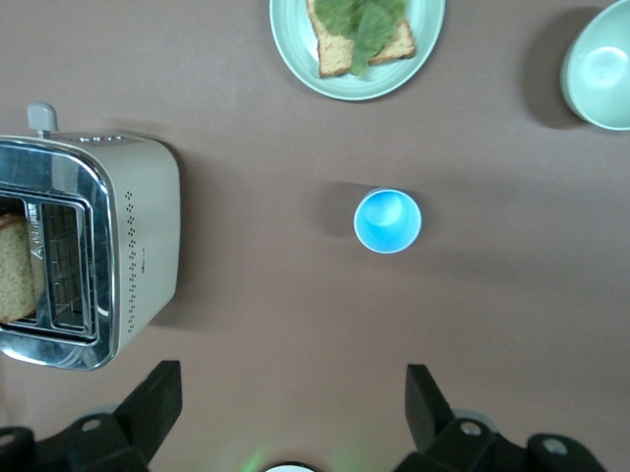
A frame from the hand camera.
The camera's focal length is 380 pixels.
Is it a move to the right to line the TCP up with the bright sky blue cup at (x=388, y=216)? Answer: yes
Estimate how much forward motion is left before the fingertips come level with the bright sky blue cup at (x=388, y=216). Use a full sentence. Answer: Depth-wise, along the approach, the bright sky blue cup at (x=388, y=216) lies in front of the fingers by 36.6 cm.
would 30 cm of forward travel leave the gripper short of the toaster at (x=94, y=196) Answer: no
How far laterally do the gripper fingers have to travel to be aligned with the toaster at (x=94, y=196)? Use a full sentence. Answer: The lateral shift required before the jaws line up with the toaster at (x=94, y=196) is 20.1 cm to the left.
